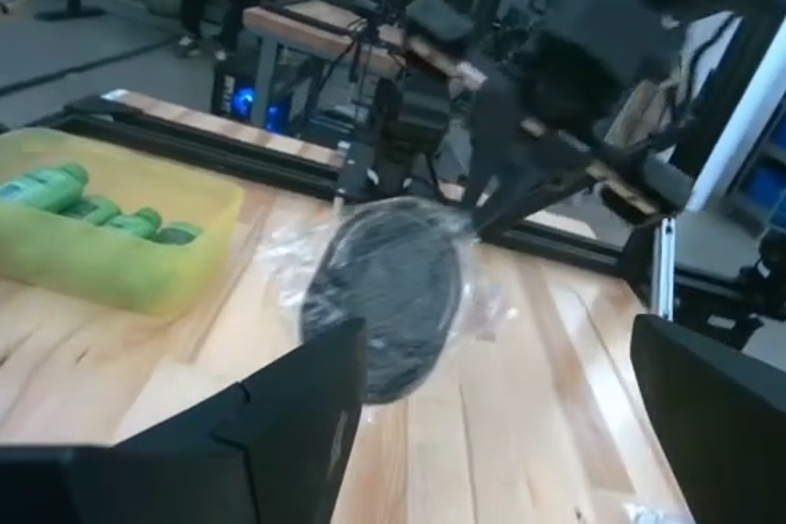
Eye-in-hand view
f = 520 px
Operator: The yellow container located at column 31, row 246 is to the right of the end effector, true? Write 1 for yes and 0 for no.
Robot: 0
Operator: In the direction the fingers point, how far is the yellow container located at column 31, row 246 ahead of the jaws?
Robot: 9.3 inches
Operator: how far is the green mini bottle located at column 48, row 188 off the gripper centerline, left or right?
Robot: left 13.1 inches
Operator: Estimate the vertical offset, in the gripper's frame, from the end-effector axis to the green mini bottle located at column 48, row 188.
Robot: down 1.6 inches
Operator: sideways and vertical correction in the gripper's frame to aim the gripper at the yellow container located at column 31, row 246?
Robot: left 12.2 inches, down 2.7 inches
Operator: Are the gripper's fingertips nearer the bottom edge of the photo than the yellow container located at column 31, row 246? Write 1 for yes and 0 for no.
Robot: 1
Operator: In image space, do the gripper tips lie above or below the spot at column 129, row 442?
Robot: above
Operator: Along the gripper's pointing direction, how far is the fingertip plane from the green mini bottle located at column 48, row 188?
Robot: 11.5 inches
